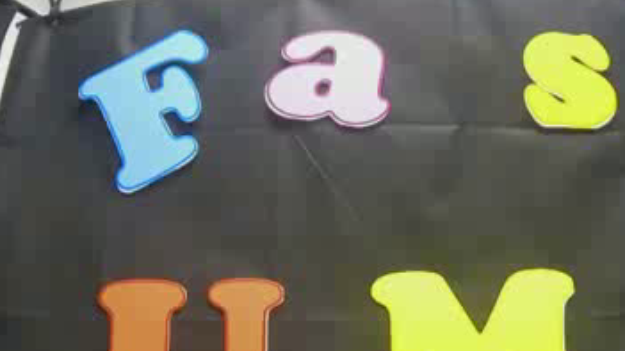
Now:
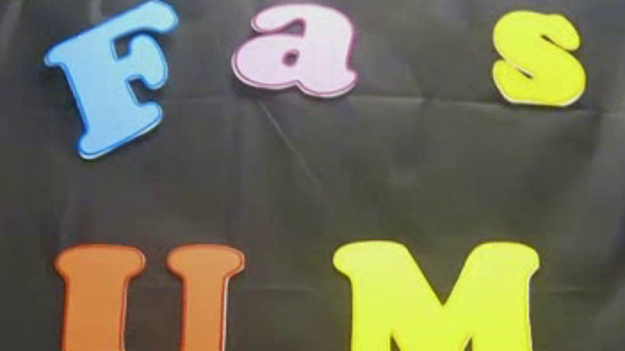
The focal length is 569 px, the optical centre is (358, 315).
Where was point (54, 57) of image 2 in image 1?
[87, 90]
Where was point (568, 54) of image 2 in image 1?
[599, 75]
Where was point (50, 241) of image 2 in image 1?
[93, 275]
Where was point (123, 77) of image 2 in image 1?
[157, 110]
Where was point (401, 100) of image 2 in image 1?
[434, 128]
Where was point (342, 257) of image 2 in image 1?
[380, 287]
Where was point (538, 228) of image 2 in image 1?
[573, 254]
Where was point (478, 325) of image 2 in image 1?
out of view
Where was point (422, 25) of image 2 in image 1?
[452, 50]
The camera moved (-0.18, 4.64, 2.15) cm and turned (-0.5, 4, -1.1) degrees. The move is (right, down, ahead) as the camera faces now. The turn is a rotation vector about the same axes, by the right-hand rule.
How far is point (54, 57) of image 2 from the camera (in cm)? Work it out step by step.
Same point in image 1: (87, 90)
Lens distortion: too large to triangulate
Depth by eye ≈ 92.3 cm
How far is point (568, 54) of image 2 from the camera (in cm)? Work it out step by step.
Same point in image 1: (599, 75)
Lens distortion: too large to triangulate
Depth by eye ≈ 96.5 cm
